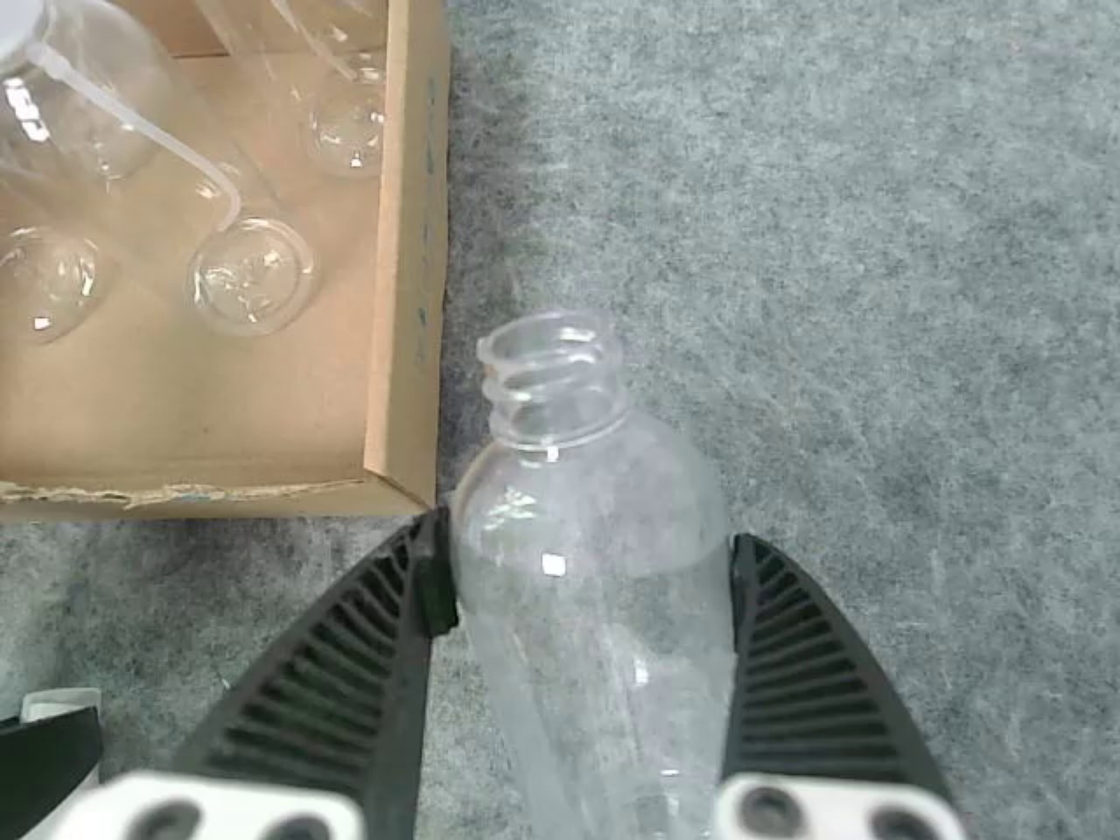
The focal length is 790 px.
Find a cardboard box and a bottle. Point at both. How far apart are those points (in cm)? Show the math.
Cardboard box: at (146, 415), depth ≈ 24.4 cm
Bottle: at (111, 140), depth ≈ 25.7 cm
Offset across the image ≈ 9.1 cm
Depth offset = 25.7 − 24.4 = 1.3 cm
Distance = √(offset across the image² + depth offset²) = √(9.1² + 1.3²) = 9.2 cm
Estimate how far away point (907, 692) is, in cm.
20.5
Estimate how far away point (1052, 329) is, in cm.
23.0
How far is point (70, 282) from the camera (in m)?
0.257
